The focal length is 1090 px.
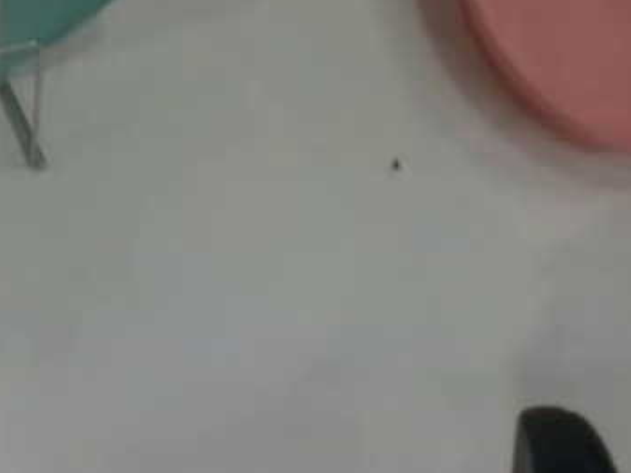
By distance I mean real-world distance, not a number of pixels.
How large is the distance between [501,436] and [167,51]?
17.8 cm

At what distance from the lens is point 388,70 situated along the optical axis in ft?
1.368

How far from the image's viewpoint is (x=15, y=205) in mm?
353

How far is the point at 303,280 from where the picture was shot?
1.223 feet

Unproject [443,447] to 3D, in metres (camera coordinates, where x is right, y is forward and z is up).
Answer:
(0.042, 0.365, -0.070)

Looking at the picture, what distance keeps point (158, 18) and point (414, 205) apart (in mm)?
114

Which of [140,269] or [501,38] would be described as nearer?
[140,269]

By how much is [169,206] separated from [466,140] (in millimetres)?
119

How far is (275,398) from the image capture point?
1.159 feet

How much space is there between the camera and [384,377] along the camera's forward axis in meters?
0.368

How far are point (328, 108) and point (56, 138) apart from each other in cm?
9.9

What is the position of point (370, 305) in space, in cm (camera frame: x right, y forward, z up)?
(1.9, 37.6, -2.4)

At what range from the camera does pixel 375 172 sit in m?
0.398

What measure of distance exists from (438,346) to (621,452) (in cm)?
7.5

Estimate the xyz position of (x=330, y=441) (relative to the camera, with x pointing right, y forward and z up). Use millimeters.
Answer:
(5, 353, -66)

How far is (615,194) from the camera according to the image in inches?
16.83

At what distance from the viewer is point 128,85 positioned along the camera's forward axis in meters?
0.381

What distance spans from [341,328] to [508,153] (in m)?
0.103

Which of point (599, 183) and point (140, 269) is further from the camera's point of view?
point (599, 183)

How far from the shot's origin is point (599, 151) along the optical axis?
0.433 meters
